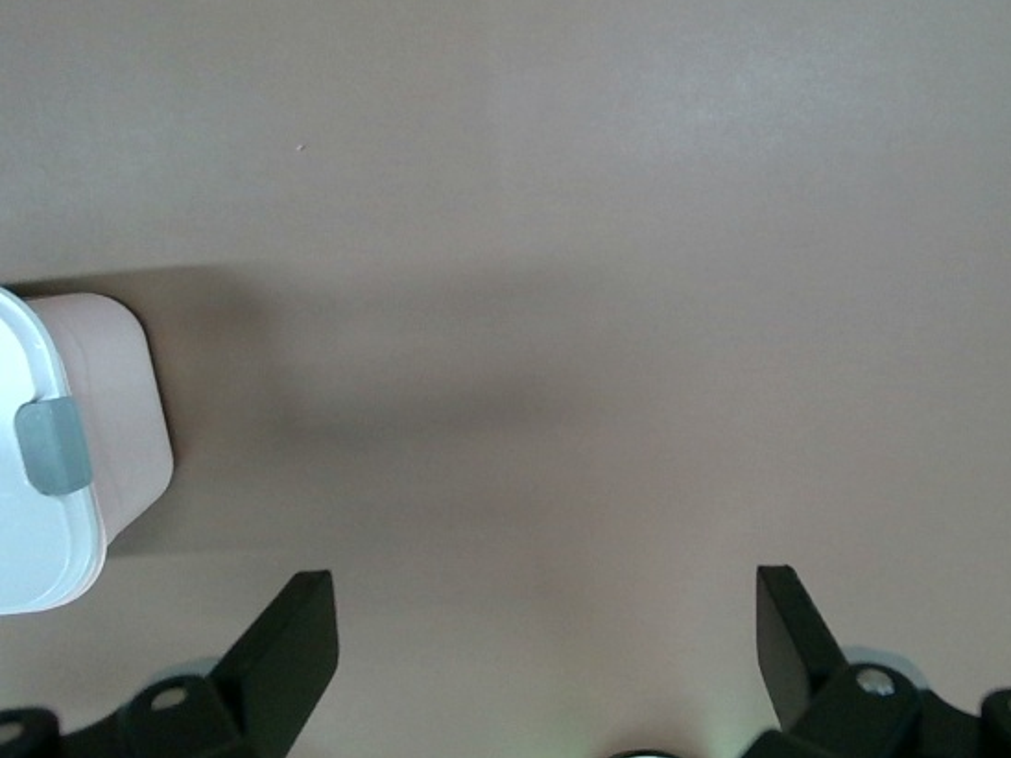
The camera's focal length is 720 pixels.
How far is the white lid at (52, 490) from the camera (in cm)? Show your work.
Physical span ≈ 18.9 cm
Endpoints: (52, 343), (52, 605)
Span in pixels = 605 - 343 = 262 px
Distance from the camera = focal length · physical span / span in pixels = 720 · 18.9 / 262 = 51.9 cm
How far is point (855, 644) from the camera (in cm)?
65.9
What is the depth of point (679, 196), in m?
0.58
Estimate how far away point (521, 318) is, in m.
0.60
